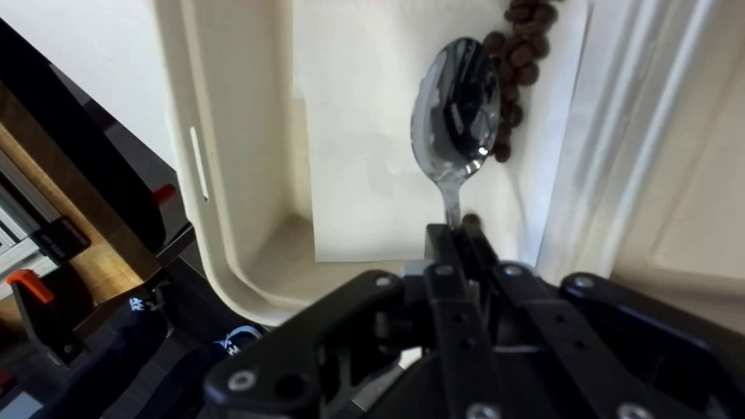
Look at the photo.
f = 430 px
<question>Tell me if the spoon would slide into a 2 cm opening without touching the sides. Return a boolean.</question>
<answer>false</answer>
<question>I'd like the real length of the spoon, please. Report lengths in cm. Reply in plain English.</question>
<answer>I'd say 5.6 cm.</answer>
